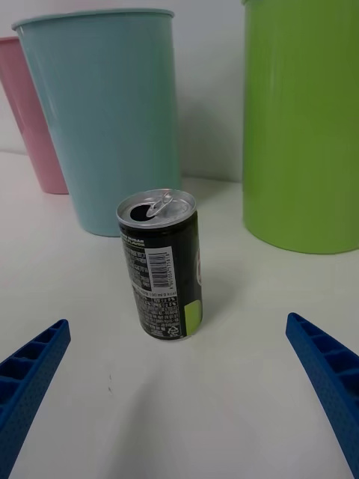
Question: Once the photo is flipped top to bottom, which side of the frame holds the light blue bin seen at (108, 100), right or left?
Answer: left

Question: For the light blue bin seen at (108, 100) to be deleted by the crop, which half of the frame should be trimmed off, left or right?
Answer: left

